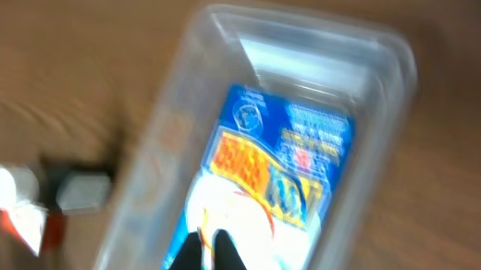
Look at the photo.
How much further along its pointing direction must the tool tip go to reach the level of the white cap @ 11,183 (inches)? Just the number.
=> 4.7
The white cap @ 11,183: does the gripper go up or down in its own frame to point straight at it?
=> down
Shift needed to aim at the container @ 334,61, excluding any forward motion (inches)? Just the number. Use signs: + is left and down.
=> [-3.1, -1.6]
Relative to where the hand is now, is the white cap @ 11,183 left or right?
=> left
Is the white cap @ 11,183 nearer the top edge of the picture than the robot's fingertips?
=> yes
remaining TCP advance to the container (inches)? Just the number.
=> 4.8
